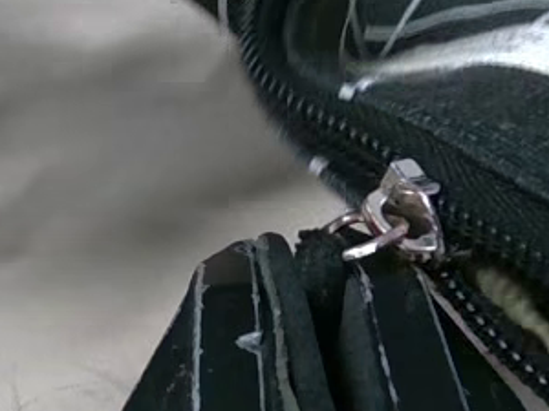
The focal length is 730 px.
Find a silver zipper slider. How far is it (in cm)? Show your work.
Location: (398, 214)
Edges: (369, 257), (438, 189)
Size in pixels = √((438 − 369)² + (257 − 189)²) = 97 px
Physical size ≈ 1.1 cm
Depth = focal length × physical size ÷ size in pixels = 730 × 1.1 ÷ 97 = 8.3 cm
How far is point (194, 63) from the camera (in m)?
0.218
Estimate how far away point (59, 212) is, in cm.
18.6
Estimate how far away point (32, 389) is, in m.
0.159
